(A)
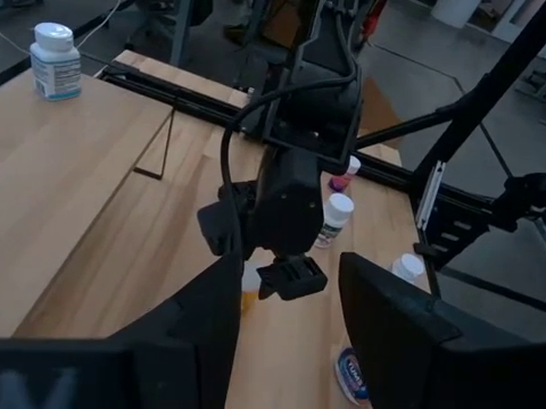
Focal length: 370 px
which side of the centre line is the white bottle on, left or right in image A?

left

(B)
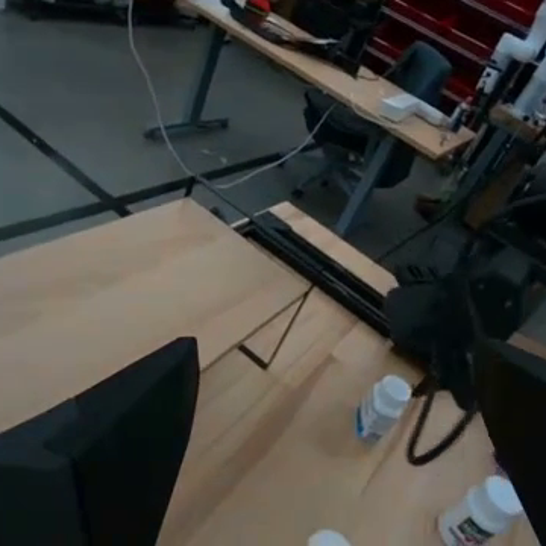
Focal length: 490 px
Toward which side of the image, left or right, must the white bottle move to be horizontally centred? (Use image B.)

left

